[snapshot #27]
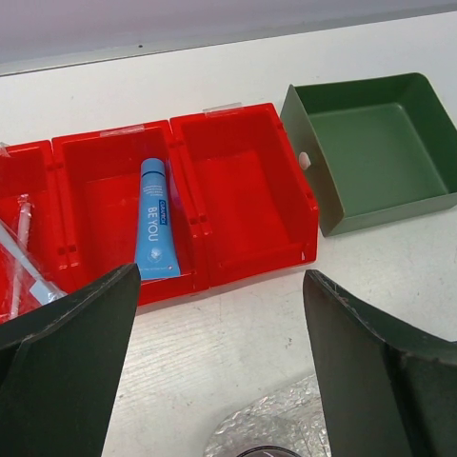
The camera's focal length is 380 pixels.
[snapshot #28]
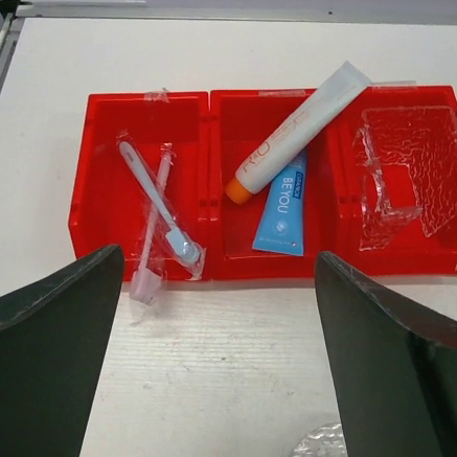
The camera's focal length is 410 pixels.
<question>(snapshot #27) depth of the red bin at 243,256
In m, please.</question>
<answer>around 0.383m</answer>
